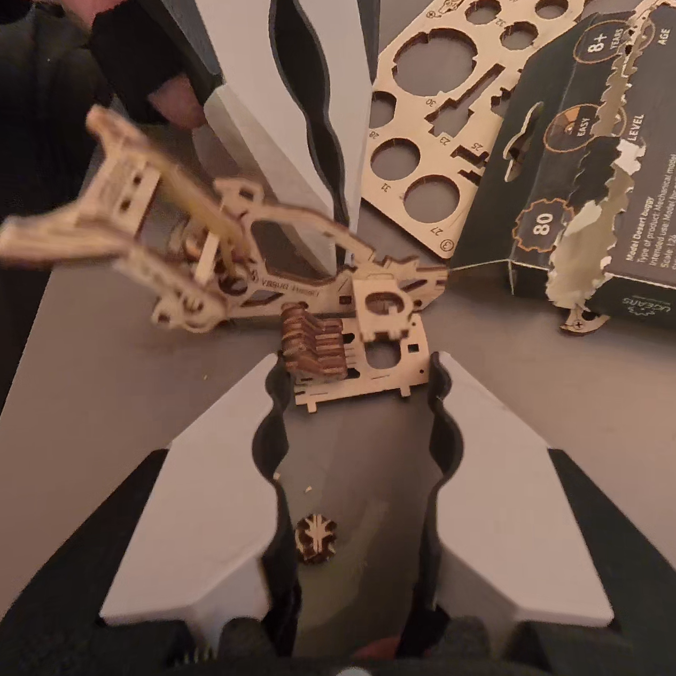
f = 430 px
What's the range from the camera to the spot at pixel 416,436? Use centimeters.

15 cm.

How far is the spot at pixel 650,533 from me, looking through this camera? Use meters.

About 0.12 m from the camera.

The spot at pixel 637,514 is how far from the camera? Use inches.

Approximately 5 in.

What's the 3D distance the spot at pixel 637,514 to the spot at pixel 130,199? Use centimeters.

Roughly 17 cm.

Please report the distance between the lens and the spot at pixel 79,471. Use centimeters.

17 cm from the camera.

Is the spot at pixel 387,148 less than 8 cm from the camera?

Nope.

